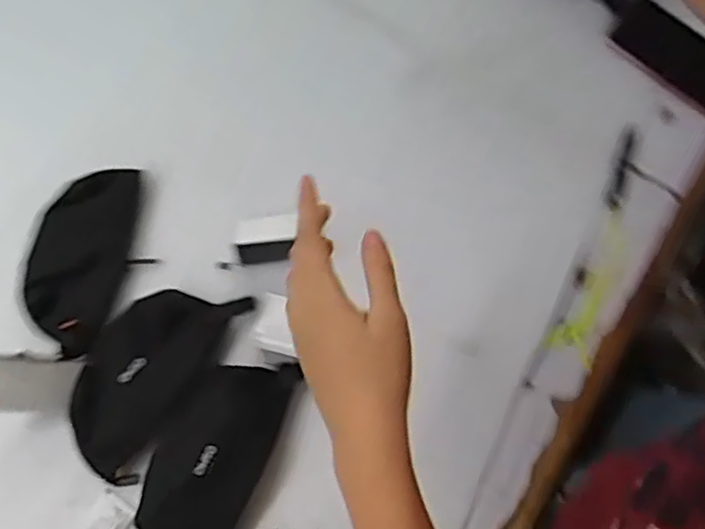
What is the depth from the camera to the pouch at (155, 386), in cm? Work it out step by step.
Edge pixels: (250, 297), (108, 483)
True span across the view ≈ 22.6 cm
Apparent span = √((250 − 108)² + (483 − 297)²) = 234 px
Focal length ≈ 640 px
Distance = focal length × true span / apparent span = 640 × 22.6 / 234 = 61.8 cm
